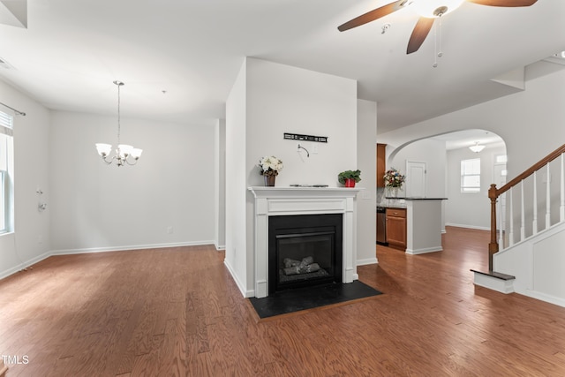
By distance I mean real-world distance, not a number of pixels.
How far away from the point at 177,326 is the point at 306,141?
8.14 ft

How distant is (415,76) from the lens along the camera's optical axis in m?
3.43

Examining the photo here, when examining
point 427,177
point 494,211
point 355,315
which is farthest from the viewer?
point 427,177

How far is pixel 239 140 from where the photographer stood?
321 centimetres

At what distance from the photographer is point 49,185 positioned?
4.71 metres

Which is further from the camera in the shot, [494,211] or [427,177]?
[427,177]

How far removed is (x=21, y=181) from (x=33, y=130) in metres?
0.93

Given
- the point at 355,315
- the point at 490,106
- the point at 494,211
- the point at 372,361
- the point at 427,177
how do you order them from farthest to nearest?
the point at 427,177 → the point at 490,106 → the point at 494,211 → the point at 355,315 → the point at 372,361

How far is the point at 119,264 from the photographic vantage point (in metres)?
4.17

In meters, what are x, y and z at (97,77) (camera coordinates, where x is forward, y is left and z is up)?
(3.38, 2.56, 1.54)

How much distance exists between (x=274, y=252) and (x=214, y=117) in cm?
348

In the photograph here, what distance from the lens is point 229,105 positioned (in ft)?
12.9

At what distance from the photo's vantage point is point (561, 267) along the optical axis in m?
2.71

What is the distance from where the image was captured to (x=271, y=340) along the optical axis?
2.07 metres

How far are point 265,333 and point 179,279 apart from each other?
73.2 inches

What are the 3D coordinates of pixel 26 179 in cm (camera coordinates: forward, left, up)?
(407, 426, 15)

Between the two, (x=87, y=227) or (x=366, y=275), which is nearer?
(x=366, y=275)

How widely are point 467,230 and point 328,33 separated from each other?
841 cm

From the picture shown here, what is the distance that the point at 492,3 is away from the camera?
172cm

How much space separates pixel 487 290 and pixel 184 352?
11.7 ft

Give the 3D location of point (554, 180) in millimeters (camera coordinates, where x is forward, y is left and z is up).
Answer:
(3377, -3762, 110)

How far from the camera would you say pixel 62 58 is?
9.56 feet

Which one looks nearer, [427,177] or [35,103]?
[35,103]
